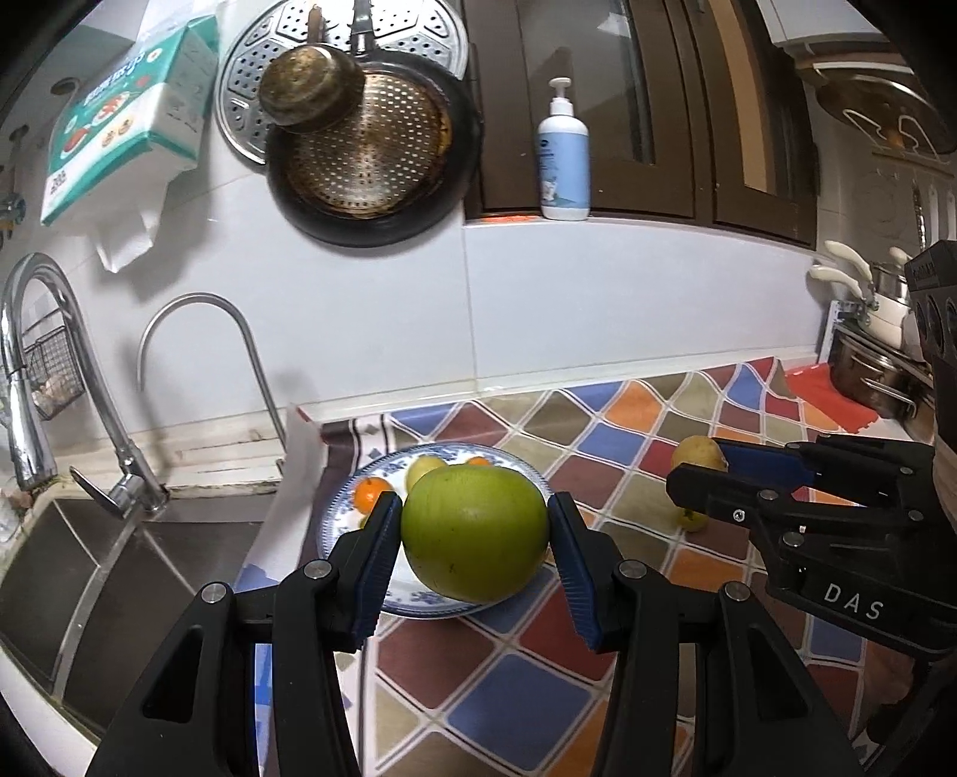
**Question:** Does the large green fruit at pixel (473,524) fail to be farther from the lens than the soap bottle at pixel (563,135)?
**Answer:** Yes.

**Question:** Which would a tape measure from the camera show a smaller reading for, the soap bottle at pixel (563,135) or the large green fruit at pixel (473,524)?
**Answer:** The large green fruit.

